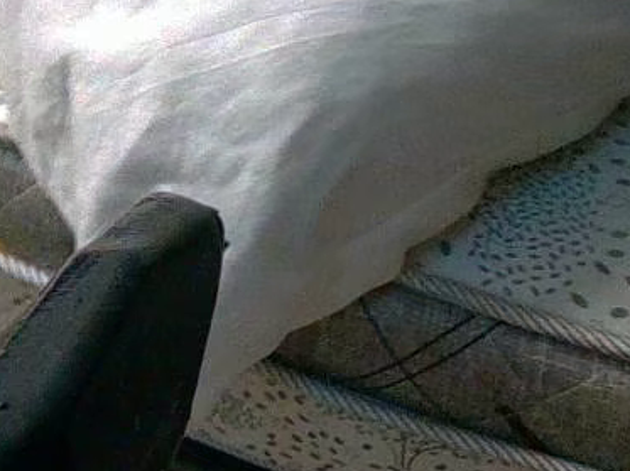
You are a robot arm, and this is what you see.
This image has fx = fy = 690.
The camera's distance to the surface at (338, 417) comes out to 34.1 centimetres.
Between the surface at (591, 97) and the surface at (217, 200), the object deeper in the scene is the surface at (591, 97).
The surface at (259, 139) is at a depth of 20.3 centimetres.
From the viewpoint of this photo, the surface at (605, 4) is 23.7 centimetres away.
From the camera's viewpoint, the farther of the surface at (107, 297) and the surface at (362, 86) is the surface at (362, 86).
The surface at (259, 139) and the surface at (605, 4) sit about 13.9 centimetres from each other.
